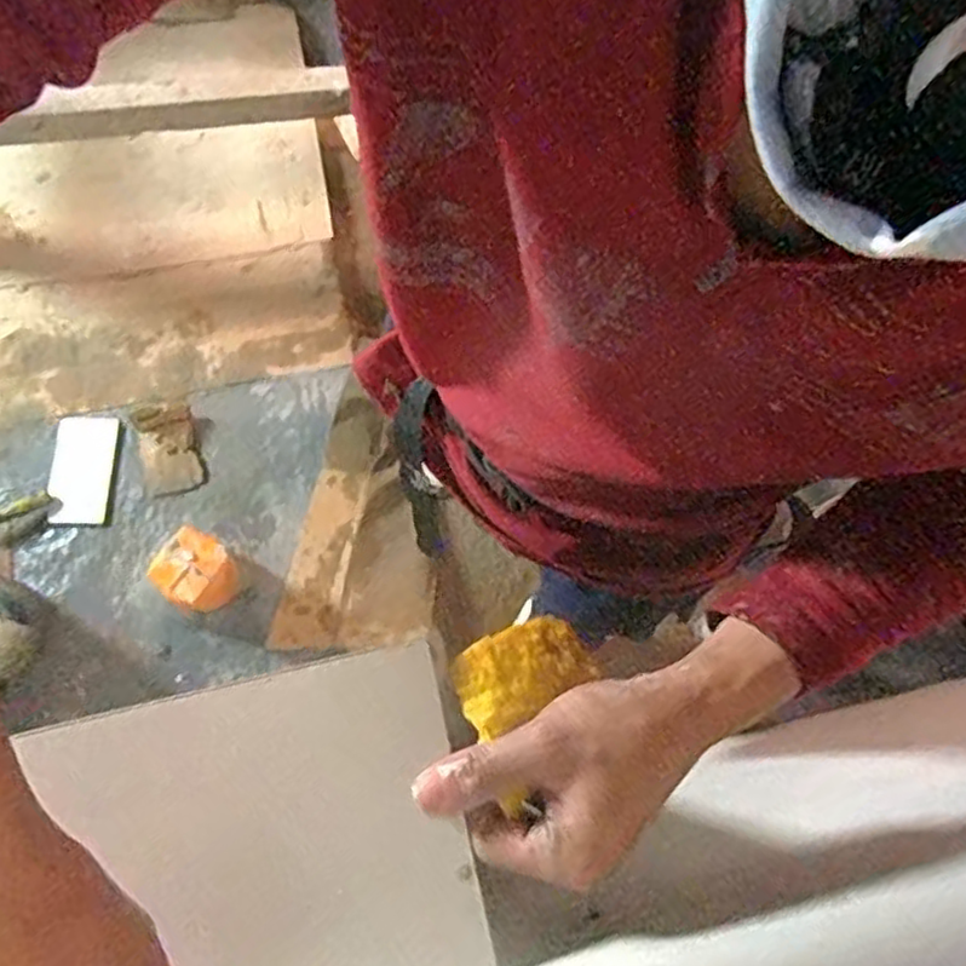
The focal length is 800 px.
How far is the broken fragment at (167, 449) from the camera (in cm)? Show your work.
Endpoints: (158, 404), (180, 494)
Actual size ~ 15.8 cm
Apparent size = sqrt((180 - 158)**2 + (494 - 404)**2) = 93 px
Distance = focal length * actual size / apparent size = 800 * 15.8 / 93 = 135.9 cm
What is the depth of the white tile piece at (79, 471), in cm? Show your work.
Endpoints: (89, 416), (74, 526)
Actual size ~ 18.8 cm
Apparent size = sqrt((89 - 74)**2 + (526 - 416)**2) = 111 px
Distance = focal length * actual size / apparent size = 800 * 18.8 / 111 = 135.5 cm
